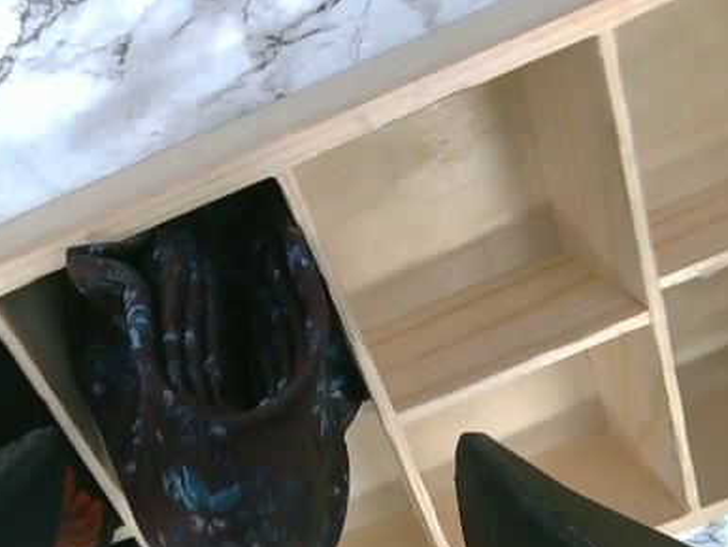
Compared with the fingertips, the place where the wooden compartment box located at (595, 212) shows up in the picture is higher.
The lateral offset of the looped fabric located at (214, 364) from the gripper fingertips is 0.9 centimeters to the left.
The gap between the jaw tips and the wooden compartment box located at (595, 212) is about 11.7 centimeters.
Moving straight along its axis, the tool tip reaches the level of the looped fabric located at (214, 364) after 1.3 centimeters.
